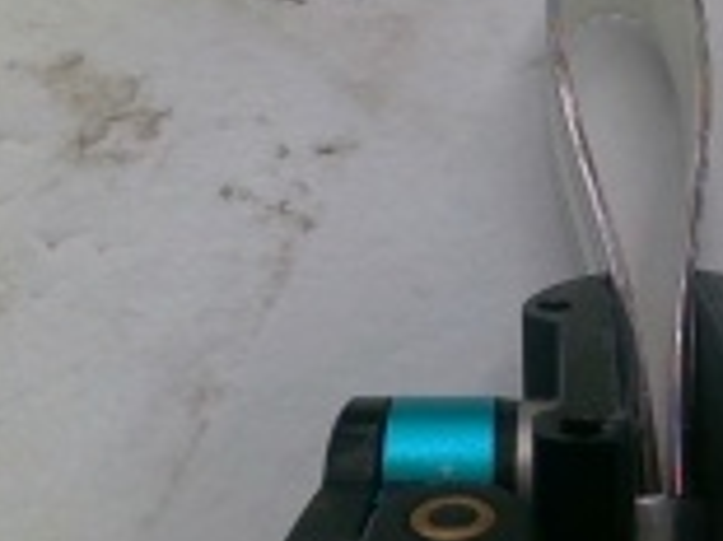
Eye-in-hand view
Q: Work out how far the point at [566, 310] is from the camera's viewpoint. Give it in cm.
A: About 9.3 cm
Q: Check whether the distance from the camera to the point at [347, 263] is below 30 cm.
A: Yes
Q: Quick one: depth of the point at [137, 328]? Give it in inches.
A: About 5.1 in
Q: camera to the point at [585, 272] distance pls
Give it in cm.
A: About 11.0 cm
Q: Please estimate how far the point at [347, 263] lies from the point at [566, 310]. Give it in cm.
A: About 4.1 cm
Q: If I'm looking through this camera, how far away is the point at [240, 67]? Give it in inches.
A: About 5.8 in
